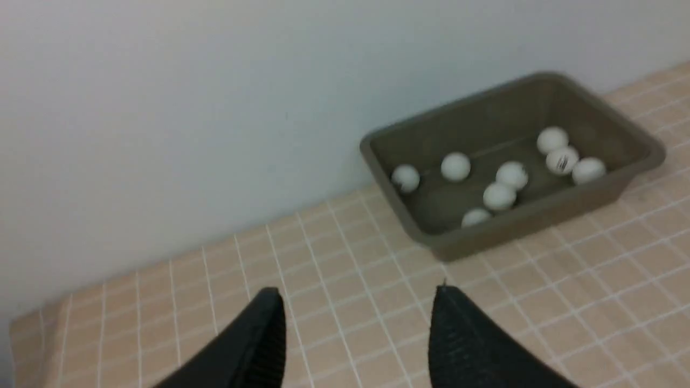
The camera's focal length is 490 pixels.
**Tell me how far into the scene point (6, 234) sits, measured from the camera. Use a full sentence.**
The distance between the camera and point (6, 234) comes out to 600 mm.

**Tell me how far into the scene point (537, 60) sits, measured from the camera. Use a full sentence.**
The distance between the camera and point (537, 60) comes out to 676 mm.

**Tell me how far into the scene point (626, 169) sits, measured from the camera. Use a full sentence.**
The distance between the camera and point (626, 169) comes out to 559 mm.

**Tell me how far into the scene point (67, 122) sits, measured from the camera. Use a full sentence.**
The distance between the camera and point (67, 122) comes out to 533 mm.

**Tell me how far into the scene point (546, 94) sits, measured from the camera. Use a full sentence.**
The distance between the camera and point (546, 94) comes out to 690 mm.

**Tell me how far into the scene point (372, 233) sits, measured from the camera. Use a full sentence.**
The distance between the camera and point (372, 233) comes out to 689 mm.

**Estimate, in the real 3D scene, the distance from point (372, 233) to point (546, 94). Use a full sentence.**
Measured in 3D, the distance from point (372, 233) to point (546, 94) is 315 mm.

